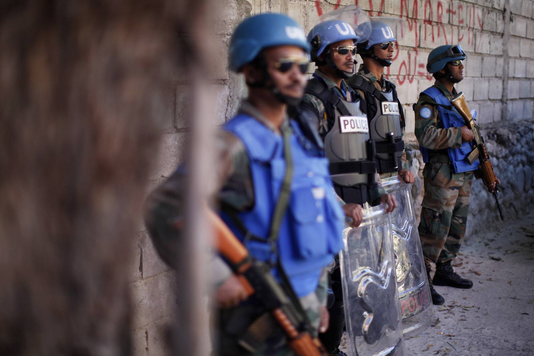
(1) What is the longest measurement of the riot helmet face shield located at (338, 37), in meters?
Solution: 0.32
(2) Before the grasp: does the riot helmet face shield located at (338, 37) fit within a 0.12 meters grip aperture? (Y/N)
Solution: N
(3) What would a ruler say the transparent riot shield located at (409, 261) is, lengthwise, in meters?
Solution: 0.86
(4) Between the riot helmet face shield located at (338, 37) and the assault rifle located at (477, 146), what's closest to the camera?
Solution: riot helmet face shield
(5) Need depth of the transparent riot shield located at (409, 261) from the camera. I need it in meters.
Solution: 4.14
